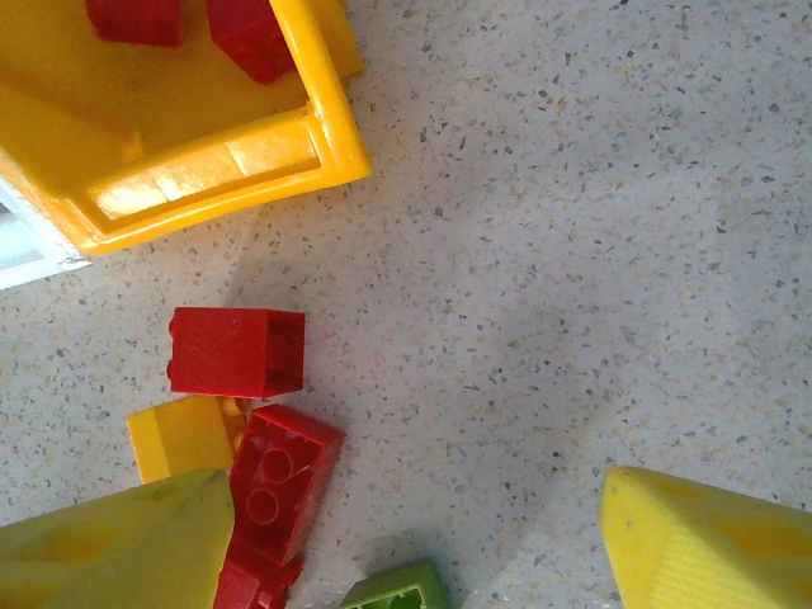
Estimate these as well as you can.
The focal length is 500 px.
- Please report the distance between the fingertips and the upturned red brick at (x=281, y=478).
(1) 10.1 cm
(2) 17.7 cm
- 1
- Along the approach direction, how far must the gripper still advance to reach the yellow brick at (x=180, y=434)?
(1) 7.6 cm
(2) 35.2 cm
(3) 12.6 cm
(4) 21.1 cm
- 1
- Measure the sideways offset of the yellow brick at (x=180, y=434) from the jaws.
(1) left 8.6 cm
(2) right 8.6 cm
- 1
